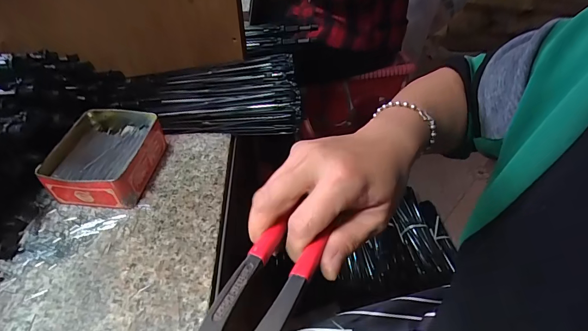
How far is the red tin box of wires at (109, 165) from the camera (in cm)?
41.2
